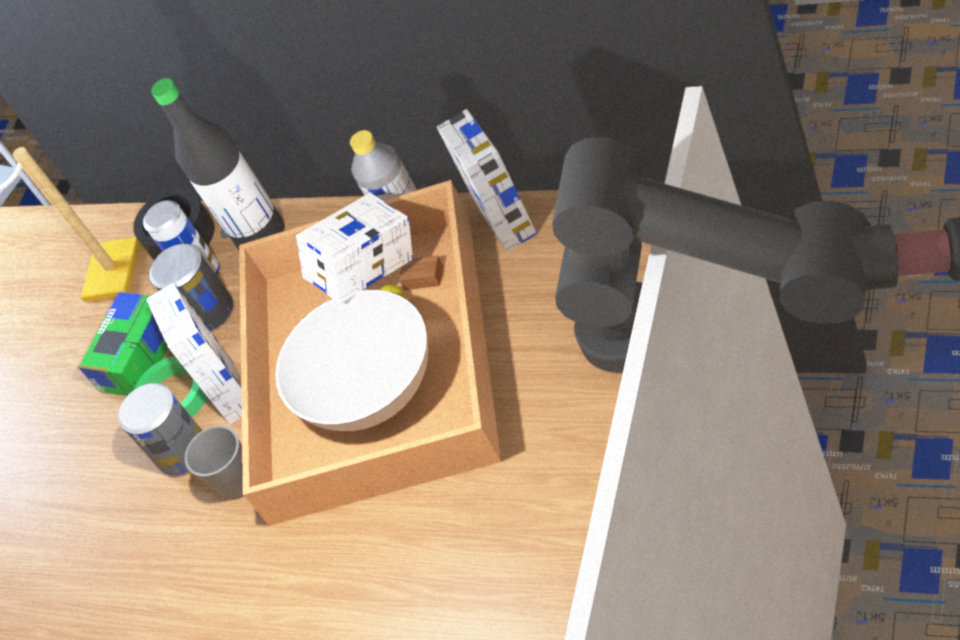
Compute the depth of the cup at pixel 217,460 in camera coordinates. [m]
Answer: 2.20 metres
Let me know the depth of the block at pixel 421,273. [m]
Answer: 2.28 metres
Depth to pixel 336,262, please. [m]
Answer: 2.17 metres
